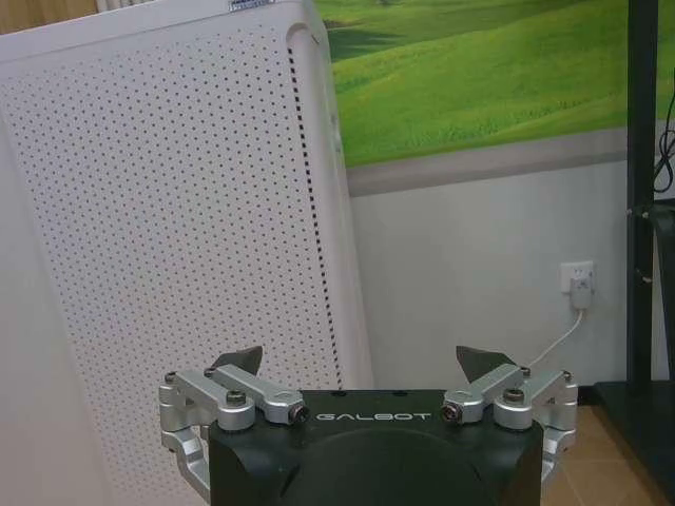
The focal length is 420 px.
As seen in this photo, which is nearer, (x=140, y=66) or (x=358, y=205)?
(x=140, y=66)

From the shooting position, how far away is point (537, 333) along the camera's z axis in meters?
1.169

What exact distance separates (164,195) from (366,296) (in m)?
0.692

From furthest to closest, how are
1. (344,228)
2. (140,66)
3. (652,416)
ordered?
(652,416)
(344,228)
(140,66)

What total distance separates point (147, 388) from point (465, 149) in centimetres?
93.2

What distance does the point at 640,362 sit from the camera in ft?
3.368

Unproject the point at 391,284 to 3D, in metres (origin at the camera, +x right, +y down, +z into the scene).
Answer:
(0.153, 0.076, 1.205)

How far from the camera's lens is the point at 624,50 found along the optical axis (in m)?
0.982

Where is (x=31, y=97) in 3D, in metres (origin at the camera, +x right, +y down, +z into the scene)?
(-0.509, -0.265, 0.677)

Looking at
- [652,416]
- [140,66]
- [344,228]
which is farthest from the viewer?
[652,416]

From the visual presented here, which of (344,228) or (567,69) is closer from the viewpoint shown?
(344,228)

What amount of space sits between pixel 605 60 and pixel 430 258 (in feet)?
2.110

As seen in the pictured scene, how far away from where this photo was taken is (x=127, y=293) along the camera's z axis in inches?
28.80

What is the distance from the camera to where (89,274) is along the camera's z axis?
734 mm

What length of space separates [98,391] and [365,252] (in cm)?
72.8

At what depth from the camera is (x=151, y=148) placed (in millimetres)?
666

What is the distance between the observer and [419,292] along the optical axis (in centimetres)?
119.9

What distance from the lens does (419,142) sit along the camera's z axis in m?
1.104

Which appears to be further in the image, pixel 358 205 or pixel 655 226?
pixel 358 205

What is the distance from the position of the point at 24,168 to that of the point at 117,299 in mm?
274

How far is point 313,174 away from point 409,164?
54.2 cm

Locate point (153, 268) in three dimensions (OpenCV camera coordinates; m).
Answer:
(-0.321, 0.018, 0.713)

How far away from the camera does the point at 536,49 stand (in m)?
1.011
